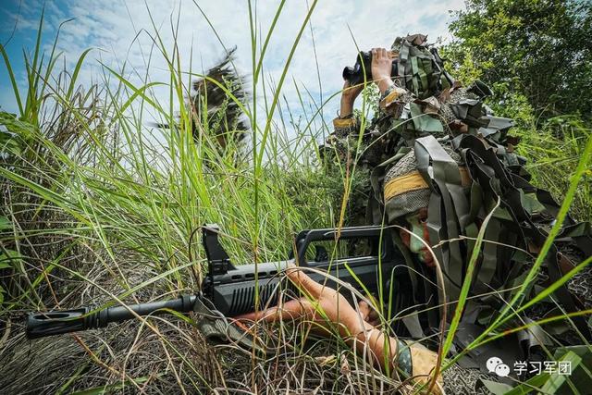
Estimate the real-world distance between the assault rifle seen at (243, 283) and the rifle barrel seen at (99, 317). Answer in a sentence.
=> They're about 189 millimetres apart.
